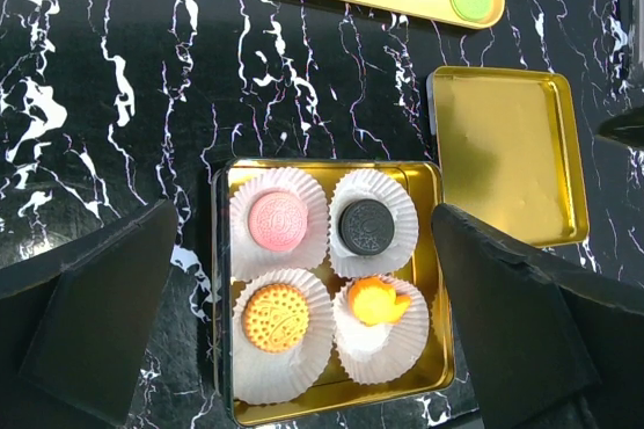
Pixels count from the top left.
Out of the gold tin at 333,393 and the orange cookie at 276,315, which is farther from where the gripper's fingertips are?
gold tin
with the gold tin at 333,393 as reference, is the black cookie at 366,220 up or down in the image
up
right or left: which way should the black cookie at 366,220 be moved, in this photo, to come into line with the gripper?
left
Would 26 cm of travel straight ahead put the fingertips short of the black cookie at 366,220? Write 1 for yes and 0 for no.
0
